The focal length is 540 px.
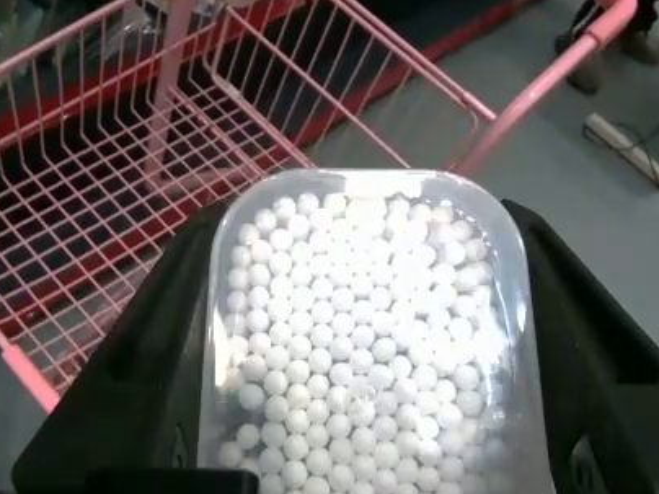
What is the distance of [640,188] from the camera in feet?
5.59

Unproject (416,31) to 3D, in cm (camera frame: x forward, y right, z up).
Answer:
(168.1, 27.5, 68.0)

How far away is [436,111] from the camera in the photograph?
171.0cm

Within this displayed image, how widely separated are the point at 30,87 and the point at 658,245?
5.503 feet

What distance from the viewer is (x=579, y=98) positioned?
71.31 inches

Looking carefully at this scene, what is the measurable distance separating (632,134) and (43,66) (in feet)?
5.73

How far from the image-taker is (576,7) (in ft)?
6.78

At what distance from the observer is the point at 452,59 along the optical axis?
5.964ft

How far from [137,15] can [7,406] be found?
0.77 metres

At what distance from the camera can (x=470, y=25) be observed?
5.802ft

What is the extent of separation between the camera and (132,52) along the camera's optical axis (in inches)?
31.87

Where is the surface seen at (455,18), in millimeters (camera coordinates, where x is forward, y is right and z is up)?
(1768, 419, 759)

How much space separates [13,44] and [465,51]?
151.2 cm

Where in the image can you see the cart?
[41,209]

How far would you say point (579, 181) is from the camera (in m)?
1.66
